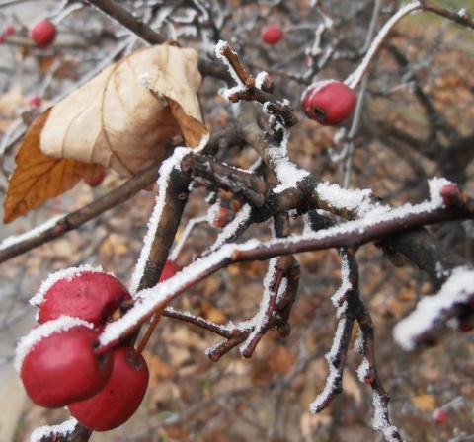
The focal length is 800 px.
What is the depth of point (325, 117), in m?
0.170
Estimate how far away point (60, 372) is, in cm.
10.5
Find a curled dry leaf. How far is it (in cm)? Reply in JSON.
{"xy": [109, 125], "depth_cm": 16.2}
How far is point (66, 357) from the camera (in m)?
0.106
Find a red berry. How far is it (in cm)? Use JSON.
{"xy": [62, 362], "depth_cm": 10.5}
